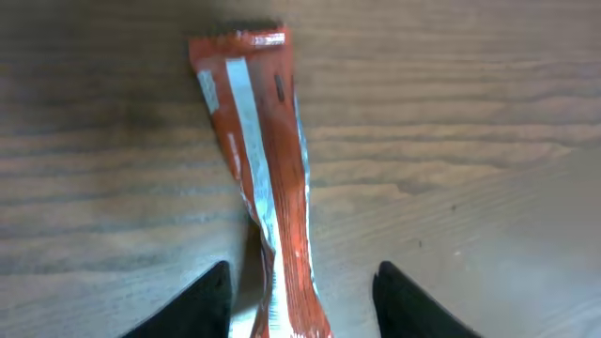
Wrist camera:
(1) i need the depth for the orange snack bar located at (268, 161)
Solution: Roughly 5.8 inches.
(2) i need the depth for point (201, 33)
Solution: Roughly 5.9 inches.
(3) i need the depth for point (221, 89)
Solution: Roughly 5.7 inches.
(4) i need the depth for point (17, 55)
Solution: Roughly 4.9 inches.
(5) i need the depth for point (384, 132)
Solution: Roughly 7.7 inches.
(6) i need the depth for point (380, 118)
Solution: Roughly 7.6 inches.
